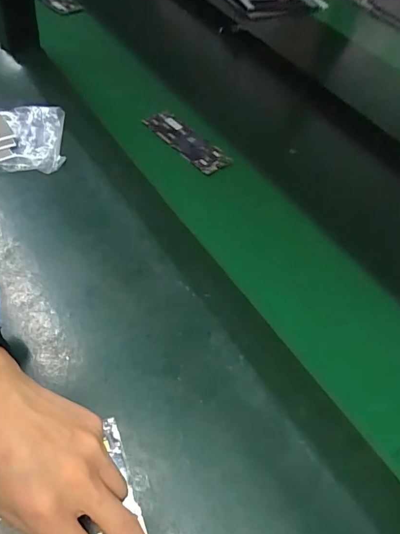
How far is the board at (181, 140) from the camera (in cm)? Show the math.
Endpoints: (153, 114), (220, 169)
Real span ≈ 10.4 cm
Span in the image = √((220 − 153)² + (169 − 114)²) = 87 px
Focal length ≈ 380 px
Distance from the camera = focal length × real span / span in the image = 380 × 10.4 / 87 = 45.4 cm
